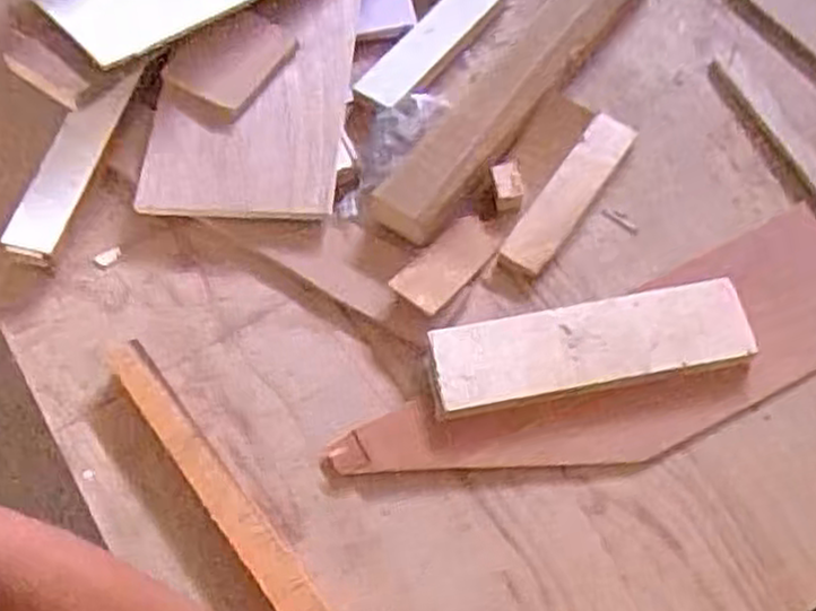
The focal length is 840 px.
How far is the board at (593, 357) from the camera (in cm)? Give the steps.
Opposite edges: (432, 376), (747, 317)
Real size ≈ 24.8 cm
Size in the image = √((747 - 432)² + (376 - 317)²) = 320 px
Distance = focal length · real size / size in the image = 840 · 24.8 / 320 = 65.1 cm
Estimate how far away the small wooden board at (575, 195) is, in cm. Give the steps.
Opposite edges: (625, 123), (511, 271)
Real size ≈ 15.9 cm
Size in the image = √((625 - 511)² + (271 - 123)²) = 187 px
Distance = focal length · real size / size in the image = 840 · 15.9 / 187 = 71.4 cm
